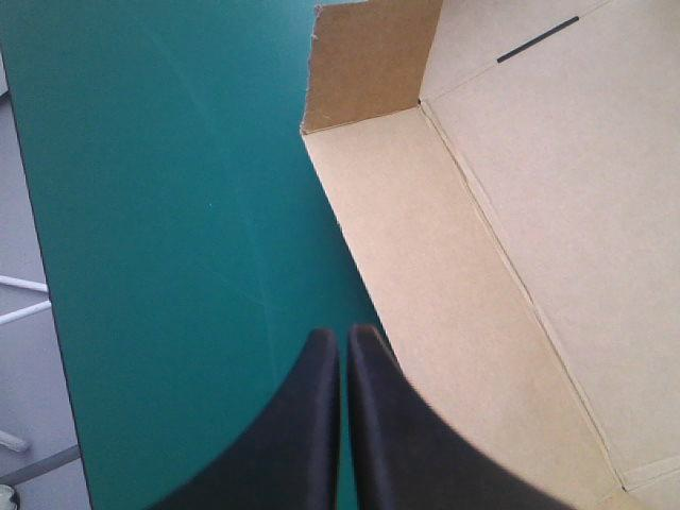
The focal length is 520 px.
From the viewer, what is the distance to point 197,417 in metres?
0.403

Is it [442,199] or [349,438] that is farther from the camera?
[442,199]

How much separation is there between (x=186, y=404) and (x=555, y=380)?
267 millimetres

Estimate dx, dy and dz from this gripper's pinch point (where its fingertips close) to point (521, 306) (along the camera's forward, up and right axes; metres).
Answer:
(0.221, -0.019, 0.118)

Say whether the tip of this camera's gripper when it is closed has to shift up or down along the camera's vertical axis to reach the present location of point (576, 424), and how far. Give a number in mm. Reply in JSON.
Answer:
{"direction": "down", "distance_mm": 86}

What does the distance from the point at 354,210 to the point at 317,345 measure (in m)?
0.233

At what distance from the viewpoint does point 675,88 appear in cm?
33.7

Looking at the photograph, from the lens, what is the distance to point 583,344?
0.327m

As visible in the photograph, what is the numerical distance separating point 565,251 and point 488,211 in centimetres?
5.5

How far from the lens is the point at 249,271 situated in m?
0.411

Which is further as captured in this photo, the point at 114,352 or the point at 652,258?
the point at 114,352

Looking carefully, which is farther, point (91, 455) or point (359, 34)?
point (91, 455)

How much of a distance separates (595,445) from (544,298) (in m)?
0.090

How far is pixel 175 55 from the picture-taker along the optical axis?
1.548ft

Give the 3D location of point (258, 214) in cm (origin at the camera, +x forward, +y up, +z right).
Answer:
(41.7, 1.2, -6.1)

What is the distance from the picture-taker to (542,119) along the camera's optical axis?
1.180ft

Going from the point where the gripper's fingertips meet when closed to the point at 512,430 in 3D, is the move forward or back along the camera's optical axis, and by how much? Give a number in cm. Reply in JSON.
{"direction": "forward", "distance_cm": 18.5}

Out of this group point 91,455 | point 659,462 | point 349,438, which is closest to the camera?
point 349,438

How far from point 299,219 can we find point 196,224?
0.092 meters

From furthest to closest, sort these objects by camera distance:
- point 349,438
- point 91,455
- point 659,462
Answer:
point 91,455, point 659,462, point 349,438

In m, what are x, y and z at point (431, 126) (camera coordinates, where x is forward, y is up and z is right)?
(0.382, 0.074, 0.070)

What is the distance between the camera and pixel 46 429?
132.5 centimetres

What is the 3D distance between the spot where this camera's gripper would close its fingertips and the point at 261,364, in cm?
28.8

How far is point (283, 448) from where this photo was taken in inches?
2.83

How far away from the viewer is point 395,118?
1.240 ft

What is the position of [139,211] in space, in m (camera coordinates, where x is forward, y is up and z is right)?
(0.454, 0.015, -0.169)

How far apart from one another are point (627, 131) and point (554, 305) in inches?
4.80
